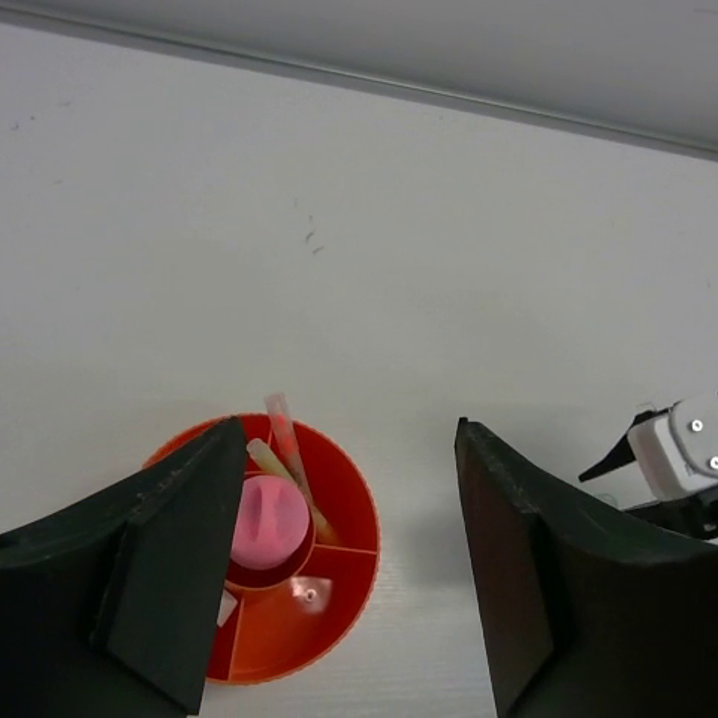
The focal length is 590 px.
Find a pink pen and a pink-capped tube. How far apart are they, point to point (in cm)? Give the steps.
Pink pen: at (281, 430), depth ≈ 35.3 cm
Pink-capped tube: at (269, 521), depth ≈ 27.1 cm
Difference across the image ≈ 3.3 cm
Depth difference = 35.3 - 27.1 = 8.2 cm
Straight-line distance = √(difference across the image² + depth difference²) = √(3.3² + 8.2²) = 8.8 cm
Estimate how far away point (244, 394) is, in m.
0.459
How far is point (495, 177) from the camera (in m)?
0.649
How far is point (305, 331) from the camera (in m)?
0.498
